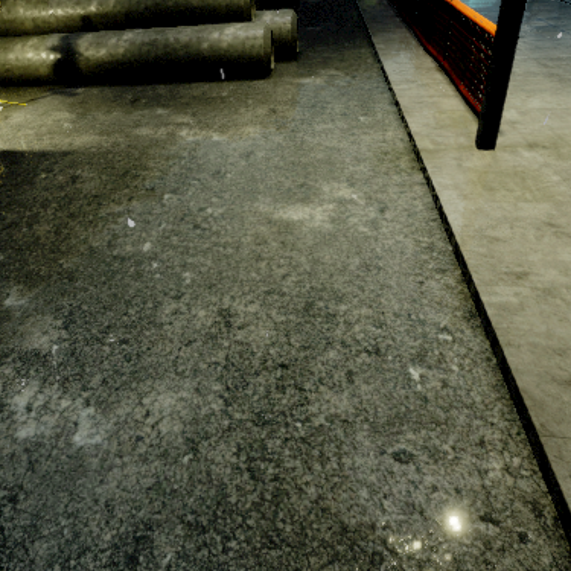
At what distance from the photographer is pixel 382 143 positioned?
20.7 feet

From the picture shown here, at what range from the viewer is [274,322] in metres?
3.84

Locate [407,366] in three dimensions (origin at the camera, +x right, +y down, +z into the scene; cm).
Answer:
(79, 51, 353)

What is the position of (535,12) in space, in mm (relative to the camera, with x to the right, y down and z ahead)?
(5922, -6543, 11490)

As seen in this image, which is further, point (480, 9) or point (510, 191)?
point (480, 9)

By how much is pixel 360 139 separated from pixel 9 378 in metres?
4.99

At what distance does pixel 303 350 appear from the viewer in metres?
3.62

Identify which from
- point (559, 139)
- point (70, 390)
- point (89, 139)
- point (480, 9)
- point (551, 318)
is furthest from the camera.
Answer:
point (480, 9)

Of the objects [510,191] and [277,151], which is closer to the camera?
[510,191]

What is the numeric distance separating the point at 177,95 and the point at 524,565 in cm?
793

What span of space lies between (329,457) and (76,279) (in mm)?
2651

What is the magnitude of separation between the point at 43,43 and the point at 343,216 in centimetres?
761

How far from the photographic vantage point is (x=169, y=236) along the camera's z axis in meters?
4.75

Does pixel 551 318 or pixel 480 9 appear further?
pixel 480 9

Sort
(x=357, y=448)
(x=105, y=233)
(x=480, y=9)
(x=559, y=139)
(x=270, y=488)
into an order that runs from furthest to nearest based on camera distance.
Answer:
(x=480, y=9) > (x=559, y=139) > (x=105, y=233) > (x=357, y=448) > (x=270, y=488)

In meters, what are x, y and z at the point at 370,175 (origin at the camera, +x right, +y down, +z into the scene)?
(0.96, -1.29, 5.64)

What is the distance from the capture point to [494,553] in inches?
105

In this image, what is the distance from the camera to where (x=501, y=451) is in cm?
307

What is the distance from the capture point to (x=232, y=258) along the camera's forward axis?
447cm

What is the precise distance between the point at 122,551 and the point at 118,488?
0.34 metres

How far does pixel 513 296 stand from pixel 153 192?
3758 mm

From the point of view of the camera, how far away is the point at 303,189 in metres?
5.43

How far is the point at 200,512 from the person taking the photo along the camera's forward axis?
277cm
